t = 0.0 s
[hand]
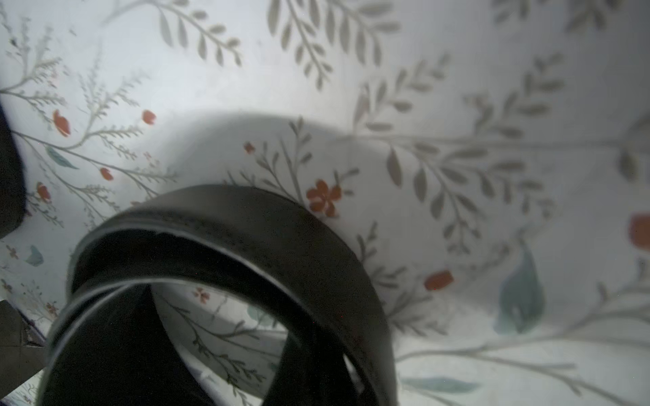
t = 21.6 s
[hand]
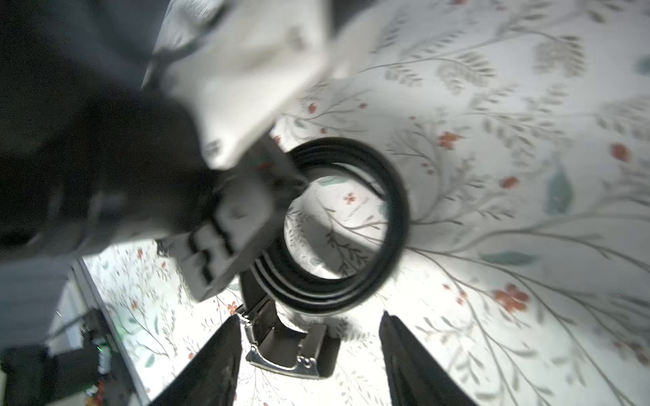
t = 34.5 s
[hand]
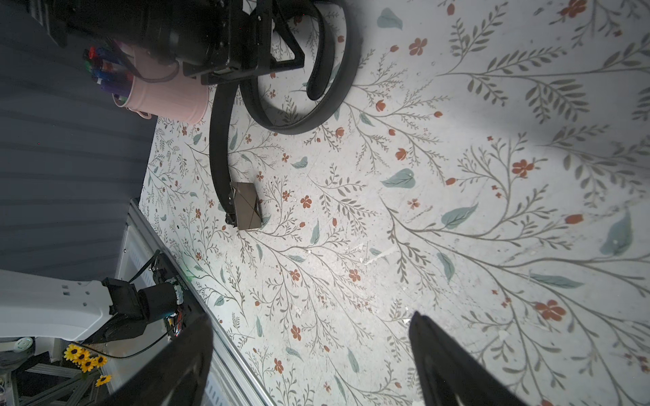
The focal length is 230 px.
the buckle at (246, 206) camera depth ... 337 mm.
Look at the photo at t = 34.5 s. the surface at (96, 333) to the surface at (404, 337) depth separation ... 112 mm.
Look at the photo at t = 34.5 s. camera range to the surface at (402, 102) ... 238 mm.
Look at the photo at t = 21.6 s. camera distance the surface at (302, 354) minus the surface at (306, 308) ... 25 mm.
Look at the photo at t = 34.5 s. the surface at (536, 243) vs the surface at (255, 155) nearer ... The surface at (536, 243).
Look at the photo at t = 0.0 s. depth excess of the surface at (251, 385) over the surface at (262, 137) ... 49 mm.
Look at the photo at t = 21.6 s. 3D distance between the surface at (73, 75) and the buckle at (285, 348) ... 194 mm.
